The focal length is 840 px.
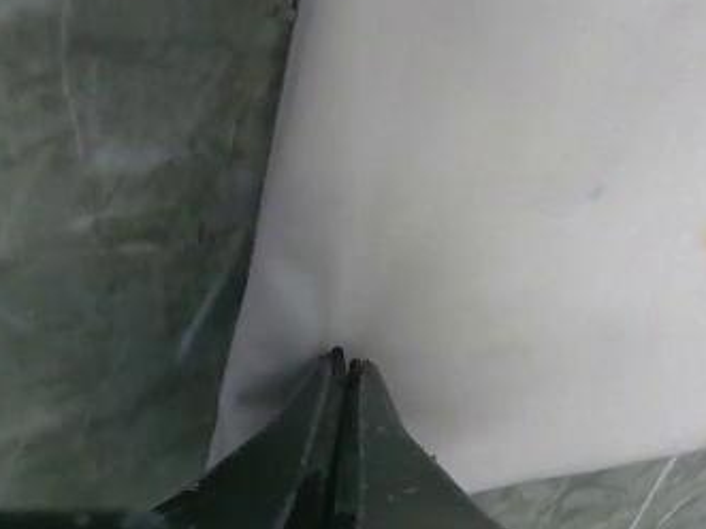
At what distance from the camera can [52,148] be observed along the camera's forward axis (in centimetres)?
11.8

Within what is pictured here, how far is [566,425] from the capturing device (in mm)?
191

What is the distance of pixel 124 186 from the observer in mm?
125

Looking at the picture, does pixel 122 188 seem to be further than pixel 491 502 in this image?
No

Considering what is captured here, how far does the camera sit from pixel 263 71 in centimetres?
12.9

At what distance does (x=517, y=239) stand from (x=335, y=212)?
0.131 feet

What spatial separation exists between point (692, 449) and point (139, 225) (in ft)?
0.539

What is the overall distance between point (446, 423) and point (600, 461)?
0.053 meters

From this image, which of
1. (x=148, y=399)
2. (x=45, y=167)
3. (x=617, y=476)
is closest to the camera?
(x=45, y=167)

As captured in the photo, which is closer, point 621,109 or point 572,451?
point 621,109

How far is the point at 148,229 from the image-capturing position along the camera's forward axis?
0.130 m

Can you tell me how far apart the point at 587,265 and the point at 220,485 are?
0.106 meters

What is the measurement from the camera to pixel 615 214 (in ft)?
0.555

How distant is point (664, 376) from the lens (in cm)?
19.8

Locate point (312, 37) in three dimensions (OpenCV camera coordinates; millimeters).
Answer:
(-6, -35, 128)

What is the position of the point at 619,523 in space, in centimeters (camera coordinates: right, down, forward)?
(7.6, 7.4, 23.4)

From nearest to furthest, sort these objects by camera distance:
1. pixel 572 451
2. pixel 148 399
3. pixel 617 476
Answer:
pixel 148 399 → pixel 572 451 → pixel 617 476

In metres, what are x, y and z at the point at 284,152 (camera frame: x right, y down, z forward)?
(-0.011, -0.018, 0.135)

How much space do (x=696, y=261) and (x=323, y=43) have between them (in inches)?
4.16

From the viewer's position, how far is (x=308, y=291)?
14.5 centimetres

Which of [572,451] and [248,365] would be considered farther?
[572,451]

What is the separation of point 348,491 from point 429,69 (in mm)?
76

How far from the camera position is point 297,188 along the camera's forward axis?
5.40 inches
